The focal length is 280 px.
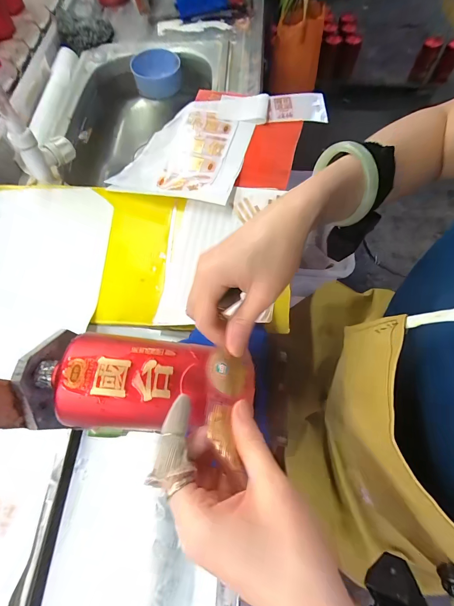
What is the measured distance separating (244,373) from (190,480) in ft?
0.312

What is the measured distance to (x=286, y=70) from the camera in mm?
1015

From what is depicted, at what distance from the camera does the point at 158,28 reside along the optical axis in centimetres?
68.8

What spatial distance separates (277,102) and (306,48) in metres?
0.545

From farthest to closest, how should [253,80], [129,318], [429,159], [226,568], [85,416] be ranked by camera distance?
[253,80]
[129,318]
[429,159]
[85,416]
[226,568]

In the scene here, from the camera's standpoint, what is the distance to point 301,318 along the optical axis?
17.60 inches

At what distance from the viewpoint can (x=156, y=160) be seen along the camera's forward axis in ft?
1.674

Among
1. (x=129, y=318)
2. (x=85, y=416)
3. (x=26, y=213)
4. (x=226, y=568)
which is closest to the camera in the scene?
(x=226, y=568)

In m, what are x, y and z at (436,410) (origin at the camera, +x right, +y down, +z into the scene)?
(0.148, 0.076, 0.197)

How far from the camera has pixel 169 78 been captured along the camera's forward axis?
632mm

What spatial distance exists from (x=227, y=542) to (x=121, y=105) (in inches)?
35.64

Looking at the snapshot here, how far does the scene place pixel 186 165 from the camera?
491 mm

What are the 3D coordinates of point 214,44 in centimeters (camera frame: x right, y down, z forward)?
(-2.8, -60.3, 65.3)

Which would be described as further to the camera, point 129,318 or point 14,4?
point 14,4

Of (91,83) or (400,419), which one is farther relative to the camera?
(91,83)

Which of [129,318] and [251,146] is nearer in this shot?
[129,318]

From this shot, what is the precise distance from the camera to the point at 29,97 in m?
0.571

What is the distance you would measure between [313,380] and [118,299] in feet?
1.008

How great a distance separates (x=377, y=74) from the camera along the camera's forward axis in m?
1.689

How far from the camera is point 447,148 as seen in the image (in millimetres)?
273

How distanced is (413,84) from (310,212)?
2.291 metres

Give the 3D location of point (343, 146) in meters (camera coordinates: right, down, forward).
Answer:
(0.106, -0.142, 0.254)

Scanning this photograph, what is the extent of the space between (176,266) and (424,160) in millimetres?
316
